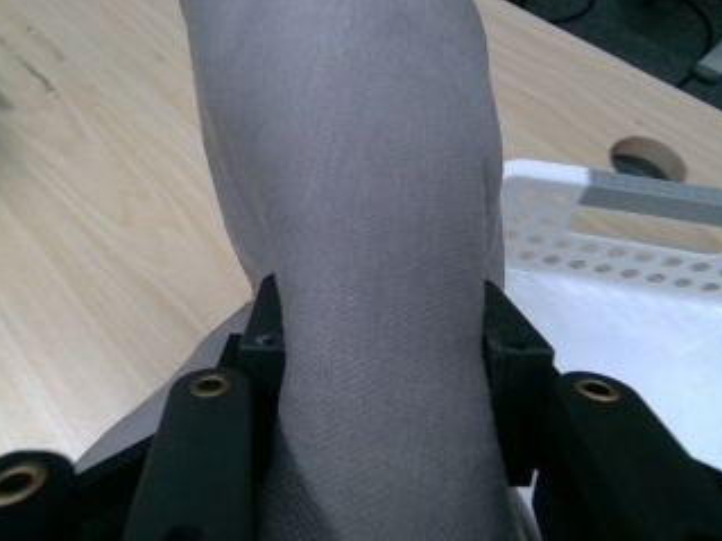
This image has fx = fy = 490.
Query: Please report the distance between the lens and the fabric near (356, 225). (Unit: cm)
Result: 8.2 cm
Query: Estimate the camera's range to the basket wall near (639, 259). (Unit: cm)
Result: 27.0 cm
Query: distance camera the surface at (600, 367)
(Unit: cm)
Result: 27.0 cm
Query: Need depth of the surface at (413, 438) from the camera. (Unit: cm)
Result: 7.2 cm
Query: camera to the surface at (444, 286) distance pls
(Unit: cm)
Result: 8.4 cm
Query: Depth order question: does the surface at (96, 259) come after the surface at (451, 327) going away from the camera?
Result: yes
